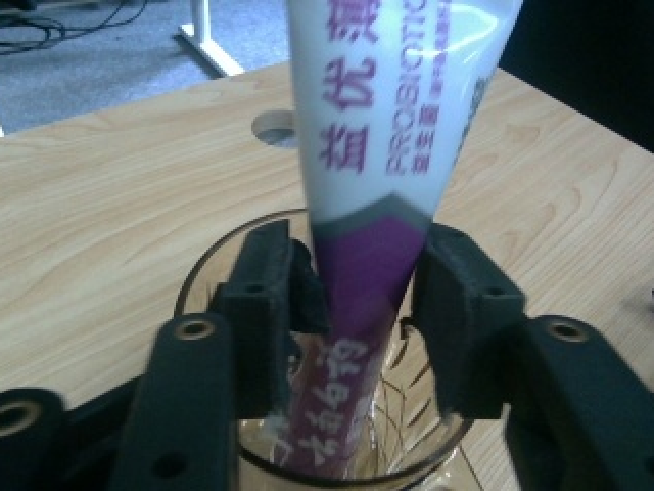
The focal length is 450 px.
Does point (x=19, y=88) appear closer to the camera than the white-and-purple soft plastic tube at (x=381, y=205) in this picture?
No.
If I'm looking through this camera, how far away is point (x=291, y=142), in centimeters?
32 centimeters.
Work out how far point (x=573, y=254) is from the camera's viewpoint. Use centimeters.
28 centimeters.
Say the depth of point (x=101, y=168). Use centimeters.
28 centimeters.
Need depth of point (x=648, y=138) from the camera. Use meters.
1.03 meters.
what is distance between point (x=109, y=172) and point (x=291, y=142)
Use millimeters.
124 millimeters.
